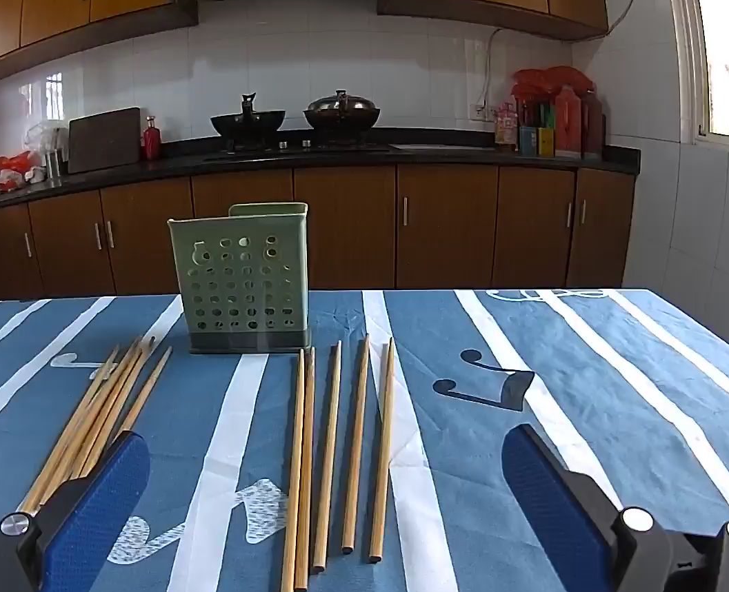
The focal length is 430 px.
How much farther away does the surface at 544,275 sit than the blue striped table at 638,414? Reply in plain English.
Estimated 1.45 meters.
Could you estimate how far the green perforated utensil holder at 244,290 is from the camera? Reply in plain English.
It's 0.40 meters away.
Please tell me the depth of the surface at 311,442 as seen from the camera. Reply in plain English.
Looks like 0.30 meters.
Looking at this photo, would you say the surface at 339,575 is nearer to the camera than the surface at 579,72?
yes
If I'm looking through this camera, how far away is the surface at 48,162? Reply in plain English.
It's 1.69 meters away.
